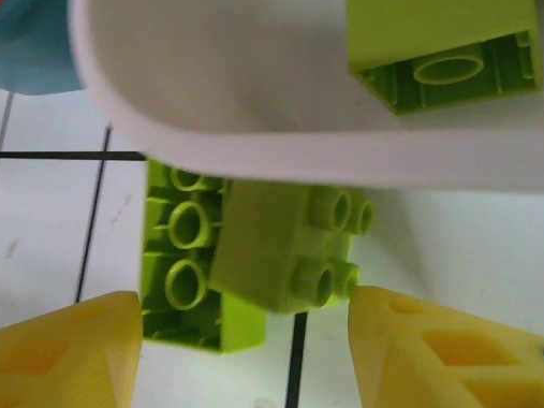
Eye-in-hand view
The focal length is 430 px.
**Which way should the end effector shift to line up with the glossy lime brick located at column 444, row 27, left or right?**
right

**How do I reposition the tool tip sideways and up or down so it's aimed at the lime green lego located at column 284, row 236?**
right: 0.008 metres; up: 0.019 metres

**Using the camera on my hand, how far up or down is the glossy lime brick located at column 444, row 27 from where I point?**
up: 0.059 metres

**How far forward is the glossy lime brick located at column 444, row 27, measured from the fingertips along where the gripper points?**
about 0.009 metres

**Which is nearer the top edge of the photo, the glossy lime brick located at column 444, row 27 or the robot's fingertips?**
the glossy lime brick located at column 444, row 27

